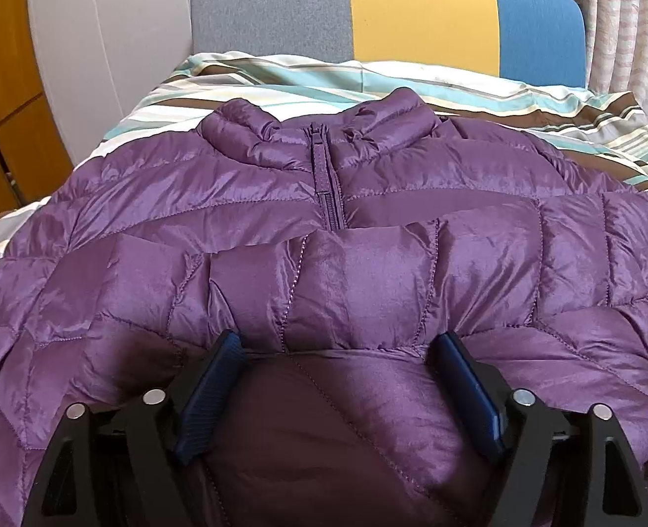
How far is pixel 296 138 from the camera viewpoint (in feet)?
0.615

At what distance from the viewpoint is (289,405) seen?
0.089m

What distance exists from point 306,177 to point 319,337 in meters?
0.099

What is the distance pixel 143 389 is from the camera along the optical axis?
9.5cm

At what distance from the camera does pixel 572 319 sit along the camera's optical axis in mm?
97

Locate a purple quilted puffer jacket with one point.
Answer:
(340, 244)

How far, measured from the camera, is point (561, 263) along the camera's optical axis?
10.8 centimetres

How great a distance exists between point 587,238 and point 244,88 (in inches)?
19.75

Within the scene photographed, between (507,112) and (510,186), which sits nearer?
(510,186)

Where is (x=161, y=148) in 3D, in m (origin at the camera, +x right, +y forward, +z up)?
(-0.116, 0.182, 0.080)

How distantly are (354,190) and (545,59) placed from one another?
0.865 m

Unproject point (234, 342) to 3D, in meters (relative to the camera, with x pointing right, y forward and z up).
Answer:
(-0.031, 0.102, -0.028)

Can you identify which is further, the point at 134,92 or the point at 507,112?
the point at 134,92

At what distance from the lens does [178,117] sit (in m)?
0.371

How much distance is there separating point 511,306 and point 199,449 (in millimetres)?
118

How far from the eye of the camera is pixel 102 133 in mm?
981

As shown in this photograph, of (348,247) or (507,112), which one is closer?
(348,247)

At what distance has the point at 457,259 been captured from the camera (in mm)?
108
